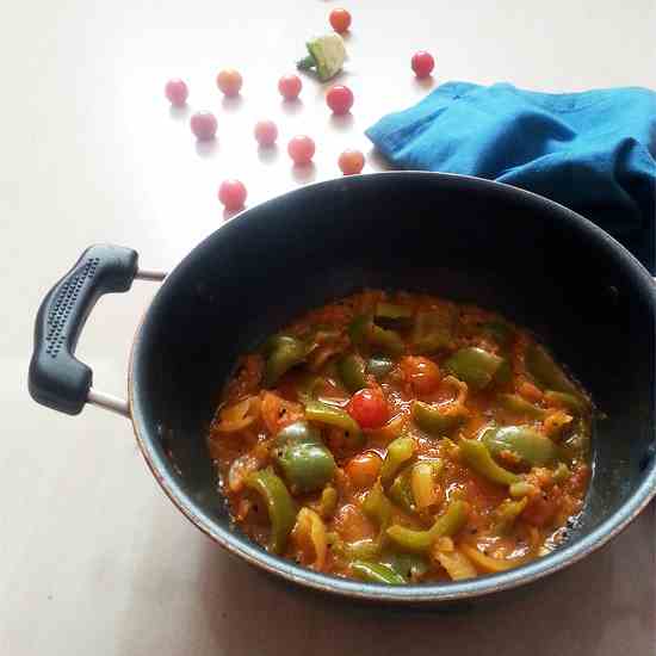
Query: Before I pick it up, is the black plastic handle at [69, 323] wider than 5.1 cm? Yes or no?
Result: No.
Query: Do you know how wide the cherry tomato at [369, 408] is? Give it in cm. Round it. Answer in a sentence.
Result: It's about 2 cm across.
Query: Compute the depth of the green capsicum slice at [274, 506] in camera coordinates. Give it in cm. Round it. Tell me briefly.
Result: Estimated at 52 cm.
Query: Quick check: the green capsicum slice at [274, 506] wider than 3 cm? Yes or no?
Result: No.
